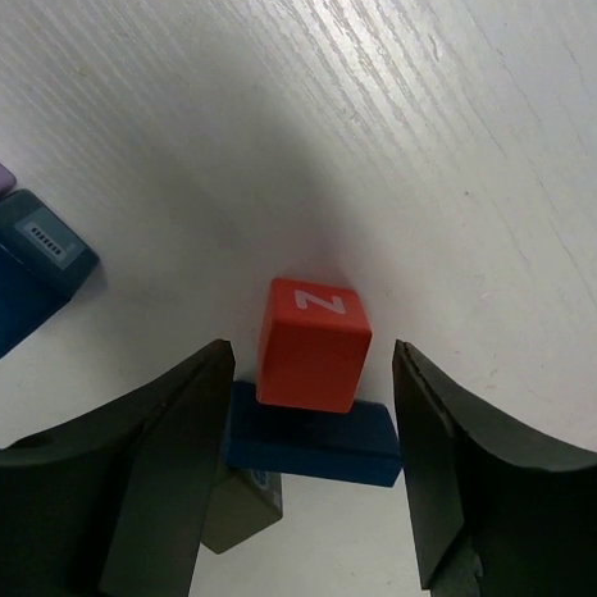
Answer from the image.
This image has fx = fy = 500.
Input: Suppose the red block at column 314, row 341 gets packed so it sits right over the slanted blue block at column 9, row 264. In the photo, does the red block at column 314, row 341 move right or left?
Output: Left.
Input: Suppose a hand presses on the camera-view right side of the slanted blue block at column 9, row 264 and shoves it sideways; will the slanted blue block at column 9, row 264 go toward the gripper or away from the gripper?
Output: Away from the gripper.
